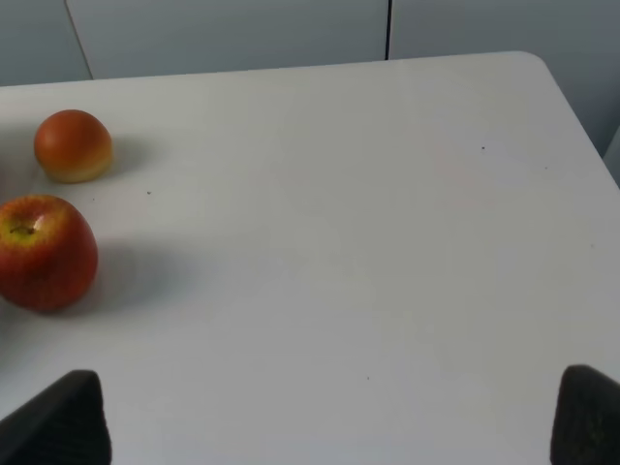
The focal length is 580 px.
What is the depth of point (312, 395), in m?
0.399
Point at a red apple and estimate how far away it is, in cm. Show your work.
Location: (44, 252)
Edges: (48, 195), (48, 311)
Span in pixels = 311 - 195 = 116 px
Real span ≈ 8.6 cm
Distance from the camera = focal length · real span / span in pixels = 580 · 8.6 / 116 = 43.0 cm
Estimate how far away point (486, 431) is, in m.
0.378
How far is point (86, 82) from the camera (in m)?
0.658
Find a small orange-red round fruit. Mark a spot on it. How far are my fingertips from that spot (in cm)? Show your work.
Where the fingertips would meet: pixel (331, 386), depth ≈ 12.0 cm
Small orange-red round fruit: pixel (73, 145), depth ≈ 52.5 cm
Ahead = object depth - fingertip depth = 52.5 - 12.0 = 40.5 cm
Right of the fingertips ≈ -21.5 cm
Down from the fingertips ≈ -11.2 cm
Straight-line distance = √(ahead² + right² + down²) = √(40.5² + (-21.5)² + (-11.2)²) = 47.2 cm
